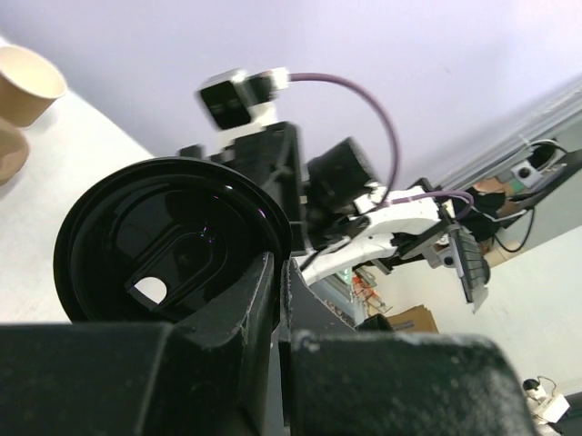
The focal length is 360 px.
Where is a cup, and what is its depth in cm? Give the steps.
Position in the image: (31, 82)
Edges: (33, 52), (33, 122)
Span in pixels = 122 - 52 = 70 px
True span ~ 9.7 cm
Depth = focal length * true span / span in pixels = 360 * 9.7 / 70 = 49.9 cm
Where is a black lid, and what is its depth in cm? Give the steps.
Position in the image: (183, 222)
Edges: (59, 296), (255, 185)
Span in pixels = sqrt((255 - 59)**2 + (296 - 185)**2) = 225 px
True span ~ 8.5 cm
Depth = focal length * true span / span in pixels = 360 * 8.5 / 225 = 13.6 cm
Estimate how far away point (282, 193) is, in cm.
27.4
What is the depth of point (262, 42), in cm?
66.7
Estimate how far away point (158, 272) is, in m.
0.15
